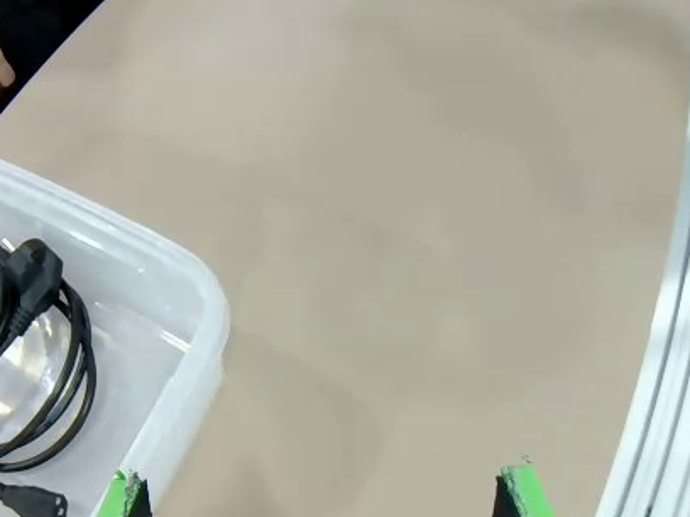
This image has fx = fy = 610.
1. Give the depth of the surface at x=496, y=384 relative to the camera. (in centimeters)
39.6 cm.
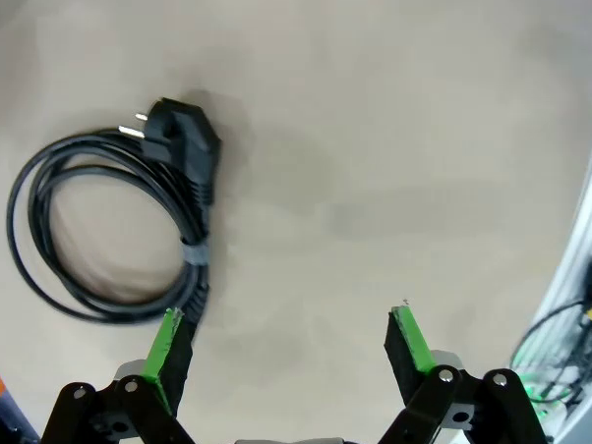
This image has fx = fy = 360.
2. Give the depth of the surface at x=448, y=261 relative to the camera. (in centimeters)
23.6 cm.
